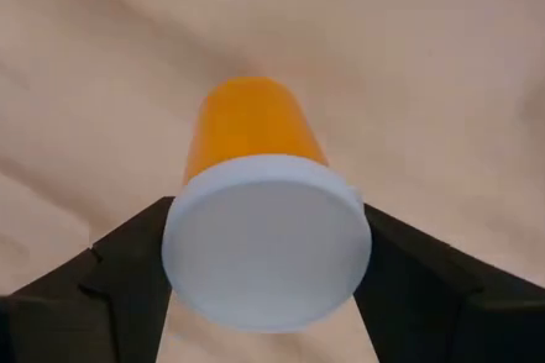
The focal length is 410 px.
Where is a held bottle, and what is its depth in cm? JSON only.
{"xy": [258, 215], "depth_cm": 7.9}
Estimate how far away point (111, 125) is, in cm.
23.7
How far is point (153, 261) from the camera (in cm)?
8.0
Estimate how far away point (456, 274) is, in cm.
6.5
